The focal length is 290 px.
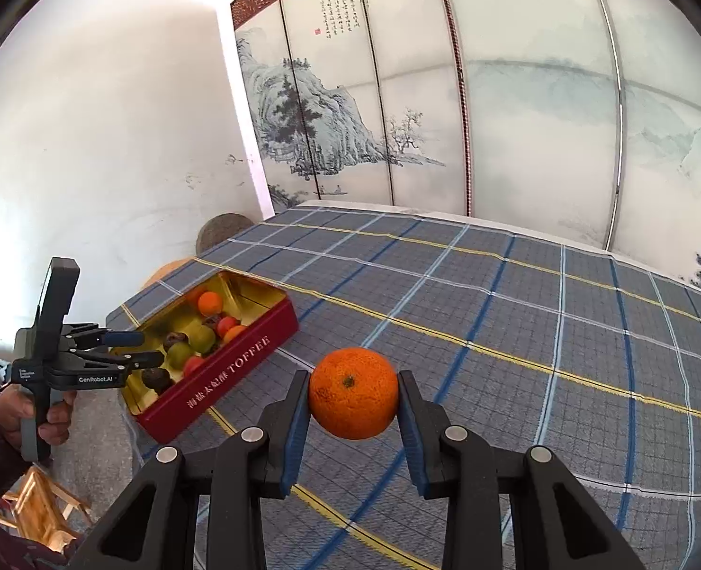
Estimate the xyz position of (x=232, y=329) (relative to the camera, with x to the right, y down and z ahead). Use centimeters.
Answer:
(-14.4, 5.2, 33.5)

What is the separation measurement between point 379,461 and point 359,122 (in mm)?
1367

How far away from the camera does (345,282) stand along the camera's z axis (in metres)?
0.445

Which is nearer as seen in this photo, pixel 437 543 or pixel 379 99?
pixel 437 543

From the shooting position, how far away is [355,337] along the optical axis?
33.7 centimetres

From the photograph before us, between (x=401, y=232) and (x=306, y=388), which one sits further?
(x=401, y=232)

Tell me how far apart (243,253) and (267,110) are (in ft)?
4.456

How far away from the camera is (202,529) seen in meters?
0.152

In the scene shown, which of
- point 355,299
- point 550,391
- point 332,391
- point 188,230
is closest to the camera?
point 332,391

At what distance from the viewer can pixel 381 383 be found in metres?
0.100

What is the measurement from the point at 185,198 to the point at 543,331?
1.903 meters

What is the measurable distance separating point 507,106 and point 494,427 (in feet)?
2.810

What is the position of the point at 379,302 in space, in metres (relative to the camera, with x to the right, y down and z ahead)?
(0.039, 0.023, 0.389)

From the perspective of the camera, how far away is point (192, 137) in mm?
1474

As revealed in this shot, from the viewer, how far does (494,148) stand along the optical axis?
751 millimetres

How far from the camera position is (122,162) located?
1194 millimetres

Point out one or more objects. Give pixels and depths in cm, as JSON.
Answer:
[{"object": "orange", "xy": [353, 392], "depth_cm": 9.6}, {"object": "checked cloth", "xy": [520, 361], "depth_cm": 26.2}]

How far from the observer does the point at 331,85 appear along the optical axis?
3.884ft
